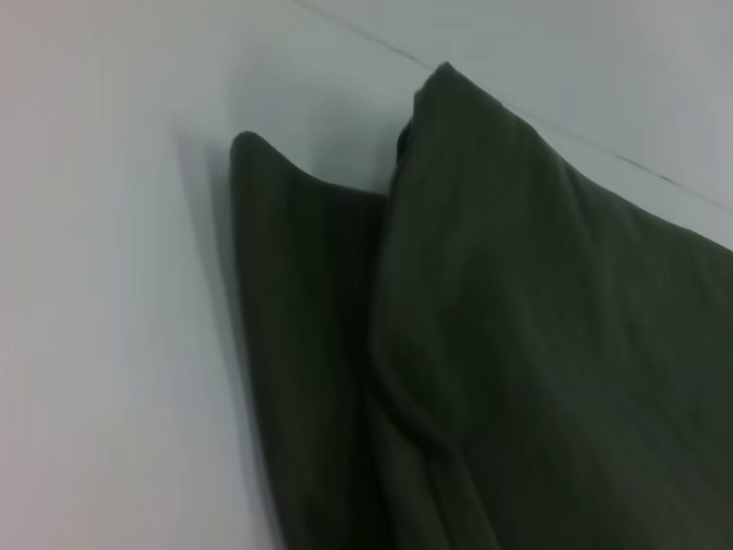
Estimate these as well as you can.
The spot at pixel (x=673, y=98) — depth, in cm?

48.8 cm

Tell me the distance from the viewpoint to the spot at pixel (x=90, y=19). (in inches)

9.5 in

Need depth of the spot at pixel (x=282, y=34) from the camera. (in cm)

29.4 cm

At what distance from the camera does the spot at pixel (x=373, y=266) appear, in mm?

244 mm

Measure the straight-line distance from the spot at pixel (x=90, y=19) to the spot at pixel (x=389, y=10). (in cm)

14.5 cm

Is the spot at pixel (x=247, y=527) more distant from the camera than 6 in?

yes

